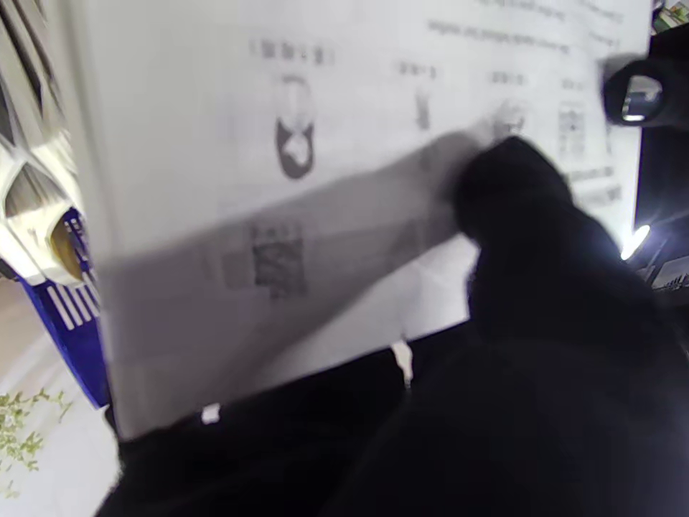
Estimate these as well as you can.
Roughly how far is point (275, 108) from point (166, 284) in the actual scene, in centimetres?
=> 3.7 centimetres
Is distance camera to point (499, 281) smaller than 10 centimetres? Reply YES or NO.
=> YES
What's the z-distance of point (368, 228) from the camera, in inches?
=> 3.3 inches
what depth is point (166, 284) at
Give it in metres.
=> 0.062 metres
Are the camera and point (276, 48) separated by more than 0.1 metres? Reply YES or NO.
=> NO
